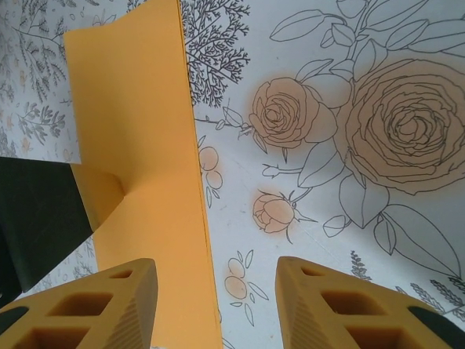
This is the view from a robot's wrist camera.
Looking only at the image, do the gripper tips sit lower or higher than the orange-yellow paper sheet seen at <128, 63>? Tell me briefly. In the image, the gripper tips appear lower than the orange-yellow paper sheet seen at <128, 63>.
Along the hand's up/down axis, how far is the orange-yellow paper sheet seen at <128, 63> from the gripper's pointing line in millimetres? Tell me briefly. Should be 44 mm up.
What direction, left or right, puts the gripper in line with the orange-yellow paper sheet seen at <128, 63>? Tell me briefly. Left!
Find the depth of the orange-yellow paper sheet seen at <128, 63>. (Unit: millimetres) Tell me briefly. Close to 172 mm.
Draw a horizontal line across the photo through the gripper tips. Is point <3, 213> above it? Yes.
